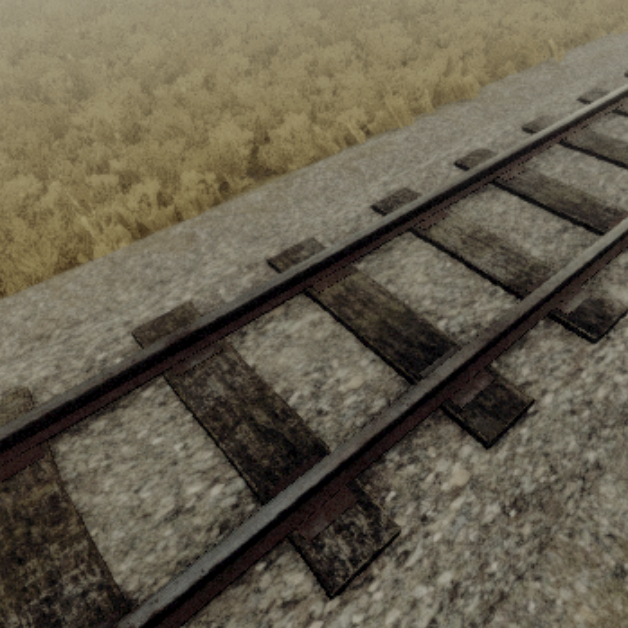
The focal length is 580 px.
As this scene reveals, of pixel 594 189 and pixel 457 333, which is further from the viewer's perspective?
pixel 594 189

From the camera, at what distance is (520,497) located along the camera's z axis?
3478 millimetres

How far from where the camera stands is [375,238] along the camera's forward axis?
5129 mm

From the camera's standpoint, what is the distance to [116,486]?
386cm

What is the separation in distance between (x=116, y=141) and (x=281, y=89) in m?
2.52

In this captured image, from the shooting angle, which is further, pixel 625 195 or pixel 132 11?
pixel 132 11

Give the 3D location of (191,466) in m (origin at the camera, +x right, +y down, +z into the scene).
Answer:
(-0.72, 0.89, 3.88)

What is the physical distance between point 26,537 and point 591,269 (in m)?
4.24

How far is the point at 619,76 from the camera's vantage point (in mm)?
7419

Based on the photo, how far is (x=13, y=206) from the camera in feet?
23.5

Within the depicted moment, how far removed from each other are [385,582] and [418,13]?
1109 cm

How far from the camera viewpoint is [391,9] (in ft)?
36.7

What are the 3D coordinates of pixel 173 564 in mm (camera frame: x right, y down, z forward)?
(-712, 1284, 3485)

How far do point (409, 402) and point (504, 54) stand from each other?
26.9 ft

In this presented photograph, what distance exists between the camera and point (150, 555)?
3.54 meters

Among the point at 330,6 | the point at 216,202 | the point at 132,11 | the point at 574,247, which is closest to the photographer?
the point at 574,247

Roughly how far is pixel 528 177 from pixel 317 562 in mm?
4211

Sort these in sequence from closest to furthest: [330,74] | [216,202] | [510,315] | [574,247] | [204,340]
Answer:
[510,315] < [204,340] < [574,247] < [216,202] < [330,74]

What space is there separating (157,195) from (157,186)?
2.04 feet

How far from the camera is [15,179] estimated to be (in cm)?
723

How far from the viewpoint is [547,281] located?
4300mm

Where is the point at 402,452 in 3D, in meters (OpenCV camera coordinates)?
(0.57, 0.83, 3.75)

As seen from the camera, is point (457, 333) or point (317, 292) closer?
point (457, 333)
